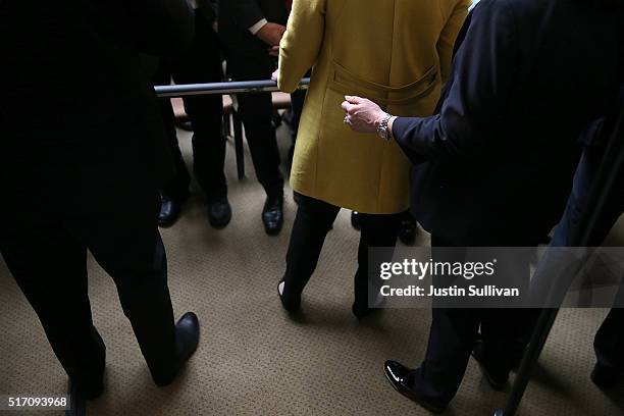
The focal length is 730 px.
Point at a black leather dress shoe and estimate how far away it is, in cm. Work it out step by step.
Position in the image: (184, 345)
Opposite edges: (167, 384), (194, 313)
Size in pixels = √((194 − 167)² + (384 − 313)²) = 76 px
Actual size ≈ 25.6 cm
Distance = focal length × actual size / size in pixels = 730 × 25.6 / 76 = 245.9 cm
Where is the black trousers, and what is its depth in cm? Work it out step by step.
Position in the image: (199, 114)
Opposite edges: (197, 10), (209, 200)
Size in pixels = √((209 − 197)² + (200 − 10)²) = 190 px
Actual size ≈ 73.8 cm
Distance = focal length × actual size / size in pixels = 730 × 73.8 / 190 = 283.5 cm
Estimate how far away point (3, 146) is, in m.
1.694
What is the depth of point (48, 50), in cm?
162.9
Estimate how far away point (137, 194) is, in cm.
188.2
